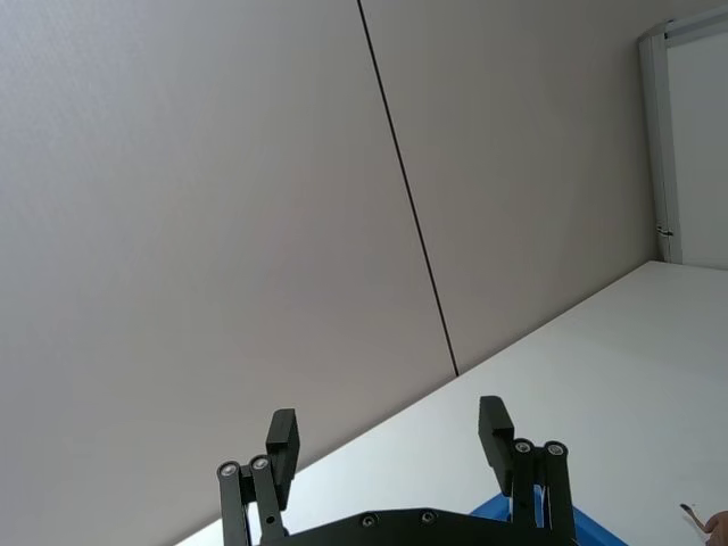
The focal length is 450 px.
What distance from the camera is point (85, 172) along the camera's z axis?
39.1 cm

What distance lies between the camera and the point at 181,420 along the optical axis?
45.9 centimetres

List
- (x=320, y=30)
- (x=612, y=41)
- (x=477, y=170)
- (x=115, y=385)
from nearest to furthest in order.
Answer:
(x=115, y=385), (x=320, y=30), (x=477, y=170), (x=612, y=41)

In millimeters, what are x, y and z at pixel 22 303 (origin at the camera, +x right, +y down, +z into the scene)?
(-297, 32, 383)

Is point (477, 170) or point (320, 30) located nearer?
point (320, 30)

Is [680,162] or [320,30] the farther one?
[680,162]

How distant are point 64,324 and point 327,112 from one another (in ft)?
1.073

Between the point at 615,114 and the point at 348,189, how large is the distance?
45.3 cm

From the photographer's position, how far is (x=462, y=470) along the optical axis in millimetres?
449

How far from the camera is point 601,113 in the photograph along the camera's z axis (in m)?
0.655

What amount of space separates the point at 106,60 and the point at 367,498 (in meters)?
0.475

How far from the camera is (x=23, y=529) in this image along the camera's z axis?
1.334 feet

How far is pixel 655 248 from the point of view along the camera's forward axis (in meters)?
0.760

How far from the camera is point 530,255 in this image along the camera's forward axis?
641 mm

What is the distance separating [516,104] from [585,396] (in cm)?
37.3

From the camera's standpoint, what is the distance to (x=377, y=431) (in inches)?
21.26

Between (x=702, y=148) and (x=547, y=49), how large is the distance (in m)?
0.266

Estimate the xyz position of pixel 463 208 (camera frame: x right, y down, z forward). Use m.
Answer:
(0.125, -0.074, 0.577)

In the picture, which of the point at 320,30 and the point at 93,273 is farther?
the point at 320,30

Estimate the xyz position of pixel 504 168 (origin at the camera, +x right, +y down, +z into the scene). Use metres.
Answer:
(0.184, -0.130, 0.595)

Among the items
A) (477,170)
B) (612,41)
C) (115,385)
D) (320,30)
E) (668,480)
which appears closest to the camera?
(668,480)

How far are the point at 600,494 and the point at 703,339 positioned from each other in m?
0.273

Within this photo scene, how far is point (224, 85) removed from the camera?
0.432 m
